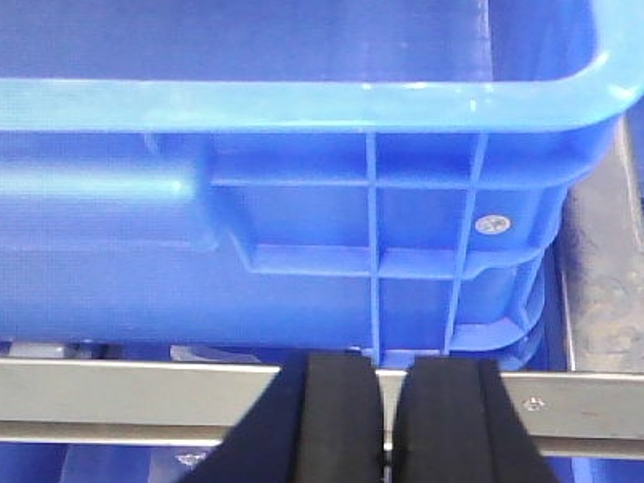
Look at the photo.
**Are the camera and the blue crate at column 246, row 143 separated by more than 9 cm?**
Yes.

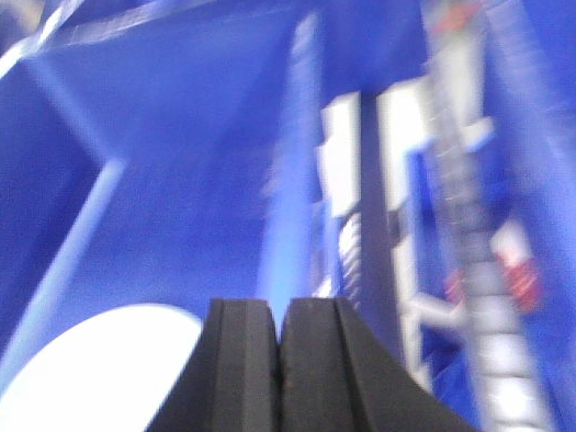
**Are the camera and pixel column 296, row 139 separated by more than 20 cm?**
Yes.

